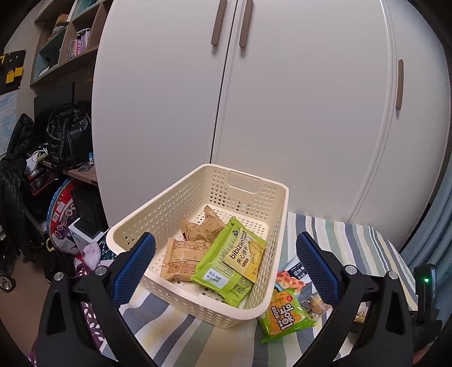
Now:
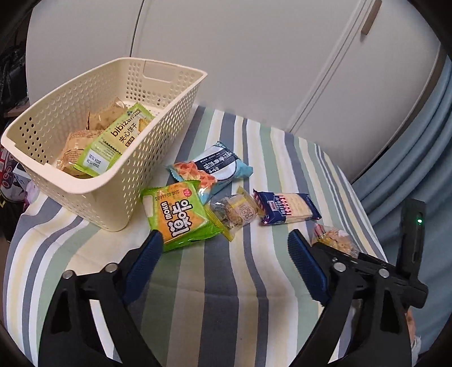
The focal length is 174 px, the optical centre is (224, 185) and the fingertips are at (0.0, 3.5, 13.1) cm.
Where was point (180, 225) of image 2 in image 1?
[286, 321]
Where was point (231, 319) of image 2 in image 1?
out of view
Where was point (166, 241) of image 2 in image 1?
[276, 332]
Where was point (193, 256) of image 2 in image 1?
[290, 340]
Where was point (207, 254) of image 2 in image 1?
[299, 337]
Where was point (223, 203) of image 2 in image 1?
[309, 300]
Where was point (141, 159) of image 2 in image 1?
[266, 284]
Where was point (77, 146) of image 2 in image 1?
[184, 256]
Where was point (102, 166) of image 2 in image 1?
[222, 281]
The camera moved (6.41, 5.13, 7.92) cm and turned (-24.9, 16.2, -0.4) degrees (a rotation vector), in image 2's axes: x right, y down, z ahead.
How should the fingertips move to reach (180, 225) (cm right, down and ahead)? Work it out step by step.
Same point in image 1: (286, 321)
Lens distortion: too large to triangulate
Depth by eye: about 15.9 cm
Right of the camera: about -4.1 cm
Down from the camera: about 3.8 cm
Offset = (right, down, depth) - fingertips = (-4.1, 3.8, 15.9) - (0.0, 3.5, 13.1) = (-4.1, 0.3, 2.8) cm
Between the fingers? no
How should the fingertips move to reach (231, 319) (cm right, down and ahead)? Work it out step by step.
Same point in image 1: out of view, so can't triangulate
Depth by eye: about 11.4 cm
Right of the camera: about 0.6 cm
Down from the camera: about 11.3 cm
Offset = (right, down, depth) - fingertips = (0.6, 11.3, 11.4) - (0.0, 3.5, 13.1) = (0.6, 7.8, -1.7) cm
Between the fingers? no
